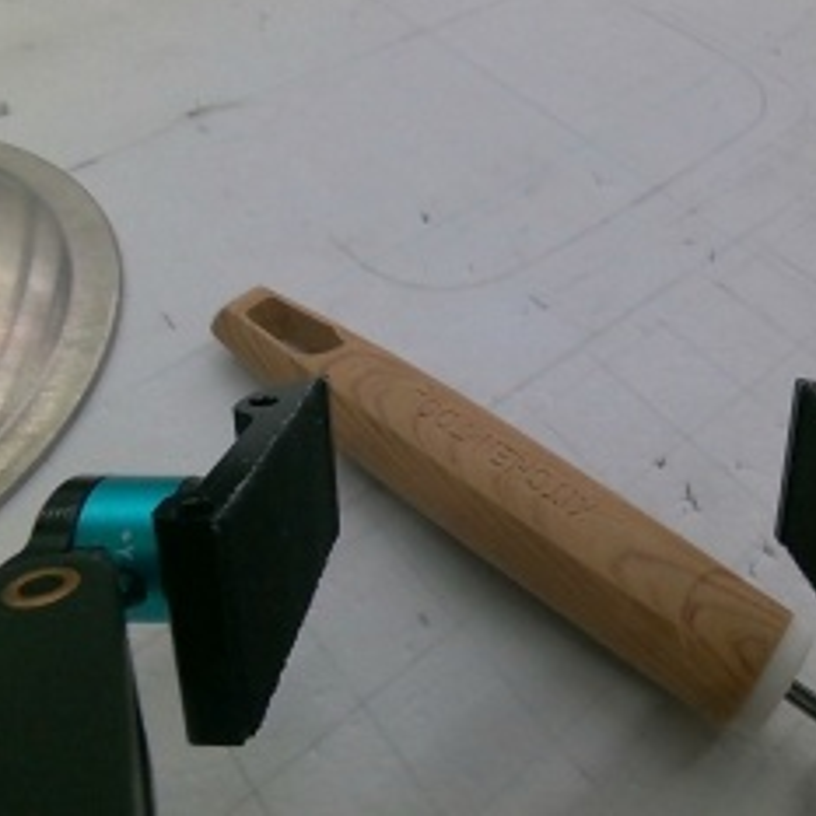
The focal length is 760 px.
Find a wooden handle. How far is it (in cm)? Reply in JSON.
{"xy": [607, 565], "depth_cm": 11.5}
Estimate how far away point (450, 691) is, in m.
0.122
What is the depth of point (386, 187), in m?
0.196
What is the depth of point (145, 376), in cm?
15.6
